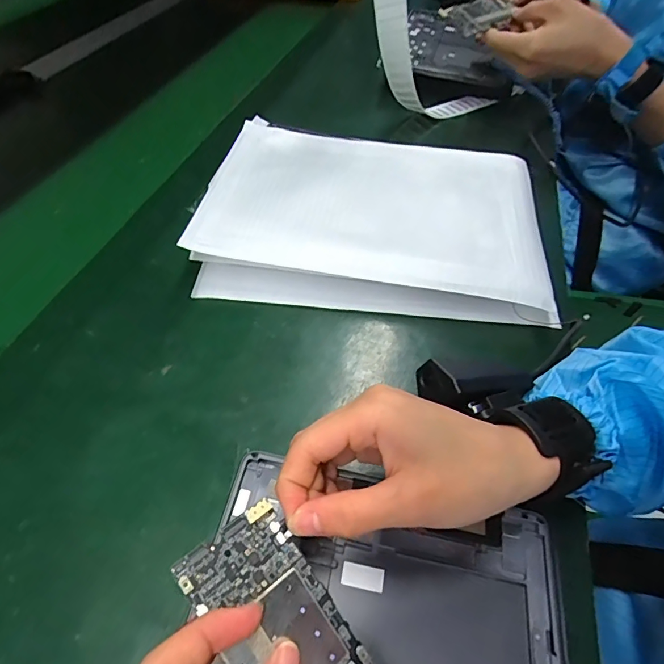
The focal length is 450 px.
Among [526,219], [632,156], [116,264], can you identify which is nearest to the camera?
[116,264]

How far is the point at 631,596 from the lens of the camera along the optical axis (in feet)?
1.030

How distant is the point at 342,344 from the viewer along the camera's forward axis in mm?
334

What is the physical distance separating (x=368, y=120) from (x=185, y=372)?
44.0 centimetres

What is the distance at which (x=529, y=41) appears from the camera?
1.515ft

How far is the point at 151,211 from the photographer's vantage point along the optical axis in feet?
1.342

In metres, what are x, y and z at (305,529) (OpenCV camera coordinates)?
(-0.011, 0.084, 0.191)

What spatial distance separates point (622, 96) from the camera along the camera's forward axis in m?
0.474

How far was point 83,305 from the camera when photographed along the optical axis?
0.337 metres

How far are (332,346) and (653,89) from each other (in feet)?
1.441

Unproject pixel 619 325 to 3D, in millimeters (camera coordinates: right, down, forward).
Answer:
(371, -8, 580)

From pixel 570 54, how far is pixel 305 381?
1.493 ft

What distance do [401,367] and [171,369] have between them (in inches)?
6.37

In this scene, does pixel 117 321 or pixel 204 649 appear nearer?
pixel 204 649

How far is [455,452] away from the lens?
0.191 meters

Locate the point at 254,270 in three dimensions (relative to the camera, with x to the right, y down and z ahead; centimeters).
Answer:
(-6.3, -5.0, 36.4)

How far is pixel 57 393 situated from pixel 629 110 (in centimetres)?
59.8

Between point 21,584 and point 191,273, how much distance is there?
0.231 m

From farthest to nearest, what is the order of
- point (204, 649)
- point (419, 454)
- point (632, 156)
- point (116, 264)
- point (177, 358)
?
point (632, 156) > point (116, 264) > point (177, 358) > point (419, 454) > point (204, 649)

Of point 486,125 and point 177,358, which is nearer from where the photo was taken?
point 177,358

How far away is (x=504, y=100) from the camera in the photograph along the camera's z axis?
599mm

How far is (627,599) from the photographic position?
0.314 metres

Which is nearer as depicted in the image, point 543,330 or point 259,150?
point 543,330
